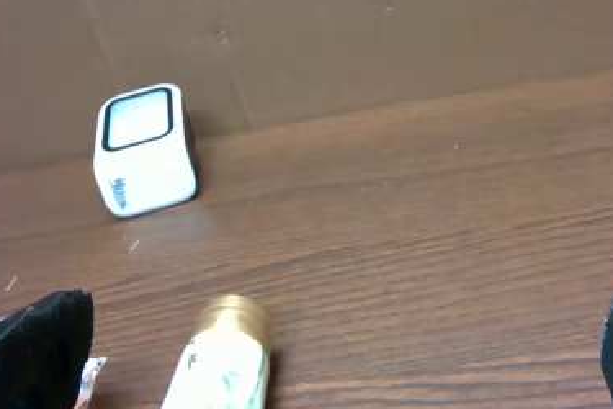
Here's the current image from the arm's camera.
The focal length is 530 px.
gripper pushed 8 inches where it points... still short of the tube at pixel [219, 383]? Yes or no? No
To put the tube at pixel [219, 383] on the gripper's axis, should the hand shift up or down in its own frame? Down
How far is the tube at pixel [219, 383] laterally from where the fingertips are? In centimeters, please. Left 6.3 centimeters
